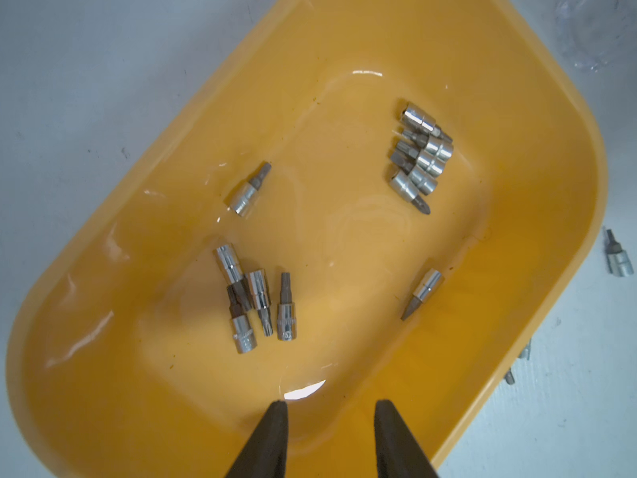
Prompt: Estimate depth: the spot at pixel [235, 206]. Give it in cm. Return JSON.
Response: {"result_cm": 15.6}

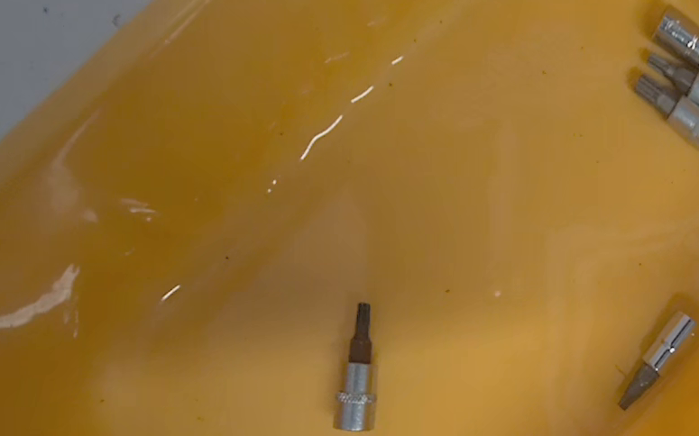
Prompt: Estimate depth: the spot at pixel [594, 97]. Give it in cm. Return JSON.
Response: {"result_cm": 20.4}

